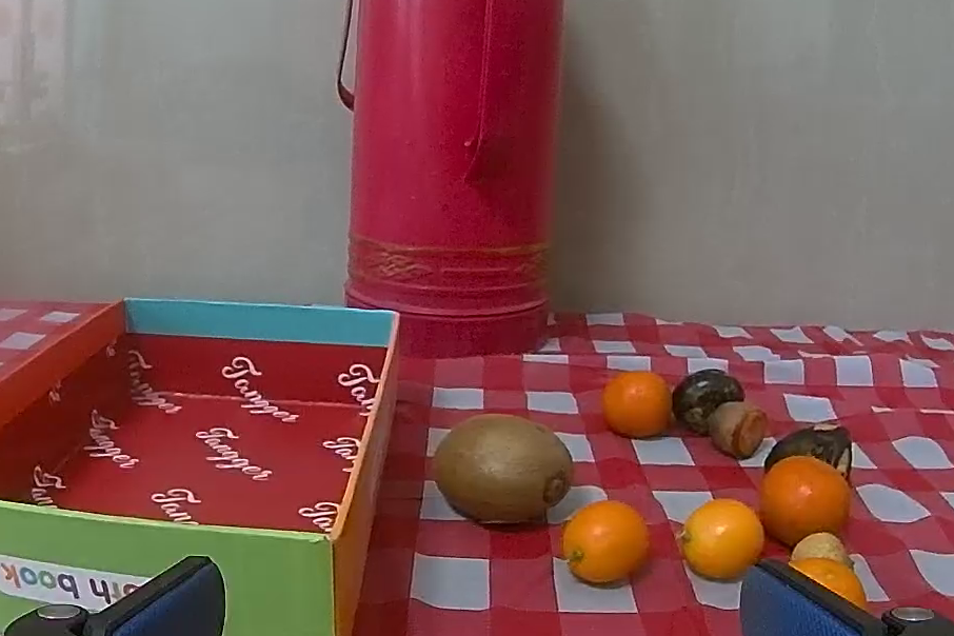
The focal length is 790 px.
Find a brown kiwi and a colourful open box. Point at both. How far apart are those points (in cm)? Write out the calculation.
Brown kiwi: at (503, 470), depth ≈ 33.0 cm
Colourful open box: at (147, 480), depth ≈ 35.1 cm
Difference across the image ≈ 17.0 cm
Depth difference = 35.1 - 33.0 = 2.1 cm
Straight-line distance = √(difference across the image² + depth difference²) = √(17.0² + 2.1²) = 17.1 cm
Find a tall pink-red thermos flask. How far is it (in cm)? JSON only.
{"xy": [453, 99], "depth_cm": 48.2}
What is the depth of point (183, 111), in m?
0.633
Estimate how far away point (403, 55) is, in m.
0.483
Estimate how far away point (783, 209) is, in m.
0.670
